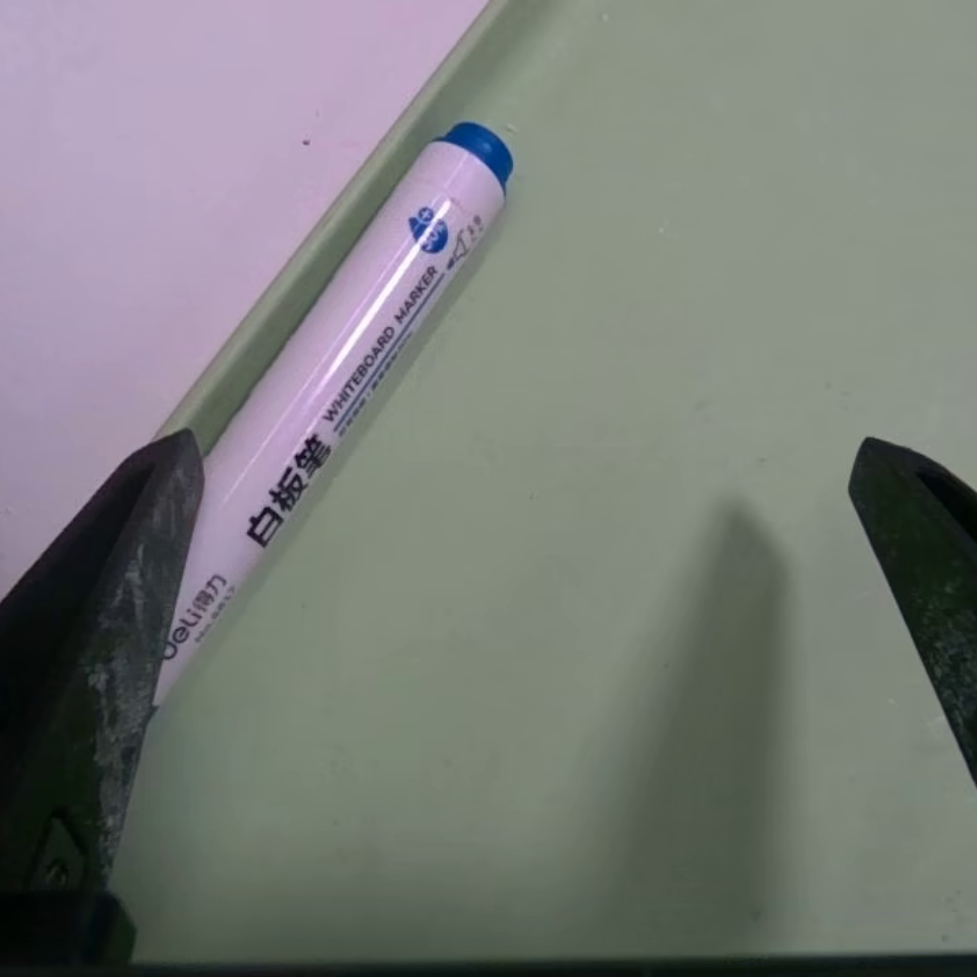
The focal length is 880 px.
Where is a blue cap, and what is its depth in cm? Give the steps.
Pixel: (467, 137)
Edge pixels: (453, 127), (511, 171)
Apparent size = √((511 − 453)² + (171 − 127)²) = 73 px
Physical size ≈ 1.2 cm
Depth = focal length × physical size / apparent size = 880 × 1.2 / 73 = 14.5 cm
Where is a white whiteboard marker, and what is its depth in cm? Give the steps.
Pixel: (292, 422)
Edge pixels: (264, 375), (347, 434)
Apparent size = √((347 − 264)² + (434 − 375)²) = 102 px
Physical size ≈ 1.6 cm
Depth = focal length × physical size / apparent size = 880 × 1.6 / 102 = 13.8 cm
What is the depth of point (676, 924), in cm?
13.0
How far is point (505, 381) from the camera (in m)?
0.153
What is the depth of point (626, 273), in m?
0.159
